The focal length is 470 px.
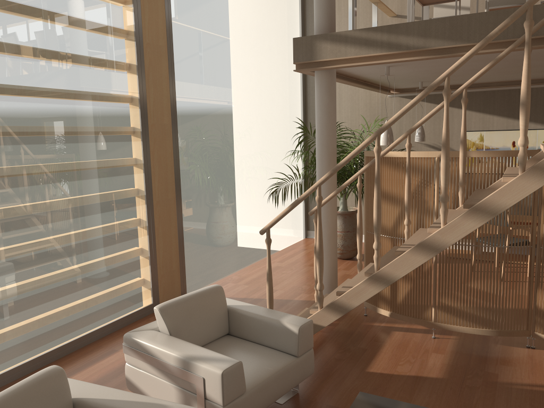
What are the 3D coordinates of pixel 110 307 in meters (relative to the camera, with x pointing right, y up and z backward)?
(-1.52, -0.97, -4.44)

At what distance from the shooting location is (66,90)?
12.8 ft

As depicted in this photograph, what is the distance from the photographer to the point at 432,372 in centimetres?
356

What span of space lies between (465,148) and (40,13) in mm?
3478

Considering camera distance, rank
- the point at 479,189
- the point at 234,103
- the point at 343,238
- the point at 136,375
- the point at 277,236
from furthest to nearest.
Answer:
the point at 277,236 > the point at 343,238 > the point at 234,103 > the point at 479,189 > the point at 136,375

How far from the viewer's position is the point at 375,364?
372 centimetres

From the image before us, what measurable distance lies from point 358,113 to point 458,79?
5.94ft

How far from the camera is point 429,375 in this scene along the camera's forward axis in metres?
3.53

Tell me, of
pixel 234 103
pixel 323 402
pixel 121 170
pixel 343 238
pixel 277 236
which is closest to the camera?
pixel 323 402

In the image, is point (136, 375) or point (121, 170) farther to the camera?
point (121, 170)

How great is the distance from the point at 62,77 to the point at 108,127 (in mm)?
603

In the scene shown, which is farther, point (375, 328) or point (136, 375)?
point (375, 328)

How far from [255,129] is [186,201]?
71.6 inches

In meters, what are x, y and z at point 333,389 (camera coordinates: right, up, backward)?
(0.44, -1.33, -3.36)

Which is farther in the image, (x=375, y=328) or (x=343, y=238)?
(x=343, y=238)

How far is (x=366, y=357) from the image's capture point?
383 centimetres

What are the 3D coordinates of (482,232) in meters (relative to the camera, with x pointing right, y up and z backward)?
(1.73, -0.24, -3.86)

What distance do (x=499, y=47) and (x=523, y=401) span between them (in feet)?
8.46

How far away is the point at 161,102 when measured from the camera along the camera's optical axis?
494 centimetres

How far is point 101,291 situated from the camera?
433 cm

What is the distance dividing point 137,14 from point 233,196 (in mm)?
2546

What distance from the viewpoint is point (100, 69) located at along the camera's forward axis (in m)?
4.21

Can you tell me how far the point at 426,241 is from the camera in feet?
9.82
